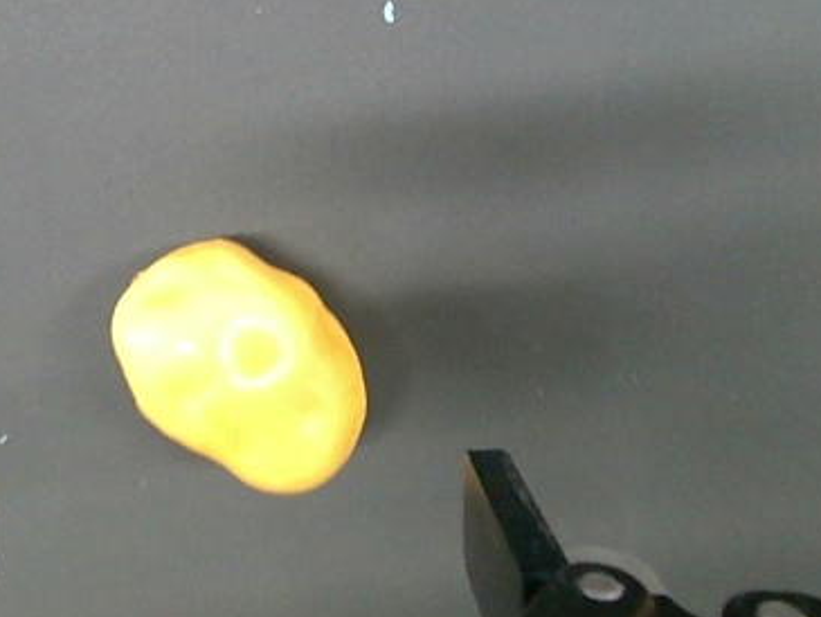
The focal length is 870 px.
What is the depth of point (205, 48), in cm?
30.0
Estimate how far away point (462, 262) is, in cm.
31.5
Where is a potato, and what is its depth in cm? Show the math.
Pixel: (237, 361)
Opposite edges: (123, 291), (361, 433)
Apparent size = √((361 - 123)² + (433 - 291)²) = 277 px
Physical size ≈ 9.2 cm
Distance from the camera = focal length · physical size / apparent size = 870 · 9.2 / 277 = 28.9 cm
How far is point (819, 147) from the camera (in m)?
0.301
